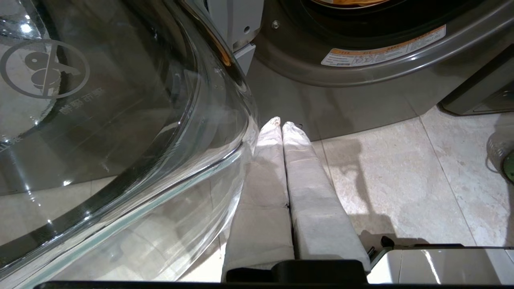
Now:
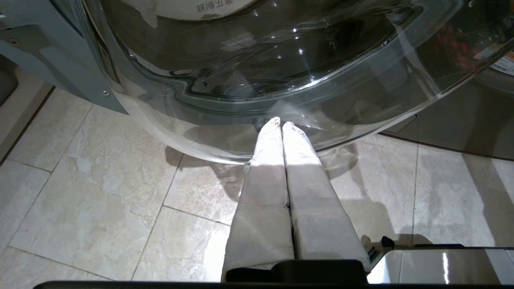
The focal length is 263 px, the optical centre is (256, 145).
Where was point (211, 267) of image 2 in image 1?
[195, 270]
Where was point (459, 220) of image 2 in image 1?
[447, 223]
